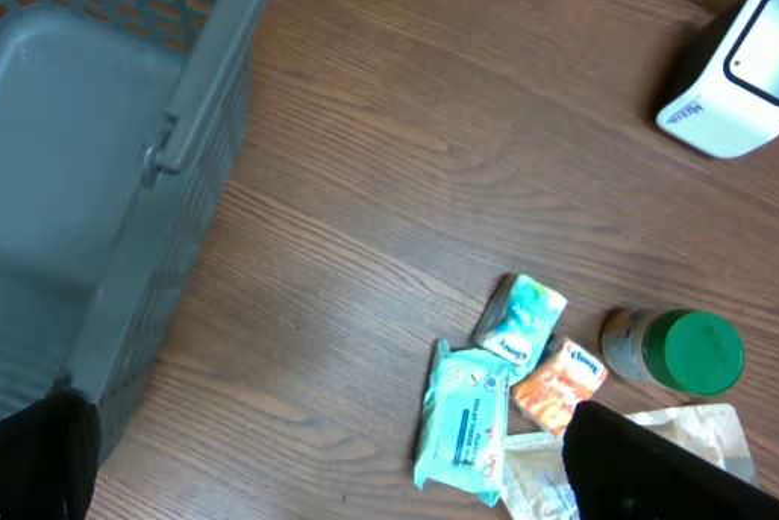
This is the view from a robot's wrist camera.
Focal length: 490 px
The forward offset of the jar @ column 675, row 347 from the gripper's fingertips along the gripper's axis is 9.4 in.
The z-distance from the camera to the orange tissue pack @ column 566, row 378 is 16.8 in.
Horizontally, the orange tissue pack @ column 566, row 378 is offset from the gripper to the right.
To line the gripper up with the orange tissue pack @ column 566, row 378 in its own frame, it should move 8.1 in right and 8.5 in down.
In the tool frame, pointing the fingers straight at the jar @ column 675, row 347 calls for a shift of 10.7 in right and 6.5 in down.
